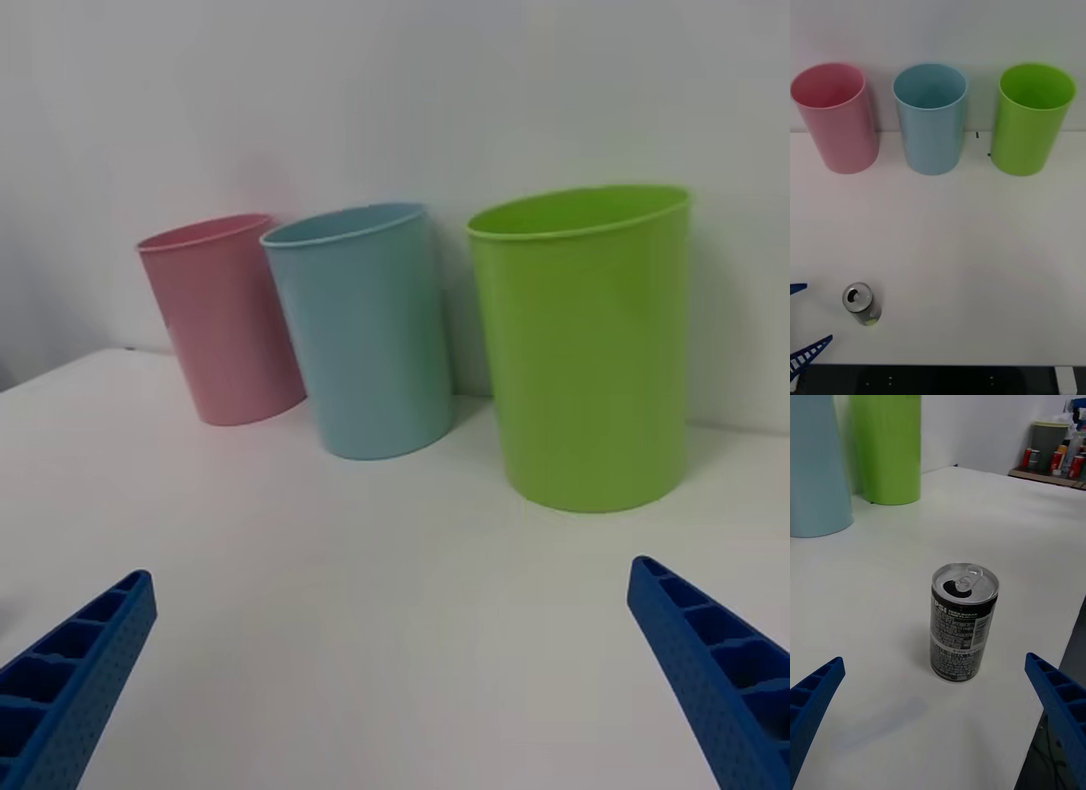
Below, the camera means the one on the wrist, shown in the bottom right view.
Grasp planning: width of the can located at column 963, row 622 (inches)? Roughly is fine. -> 2 inches
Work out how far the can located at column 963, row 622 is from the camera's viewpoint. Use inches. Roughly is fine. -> 7 inches
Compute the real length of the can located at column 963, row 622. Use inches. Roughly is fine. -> 4 inches
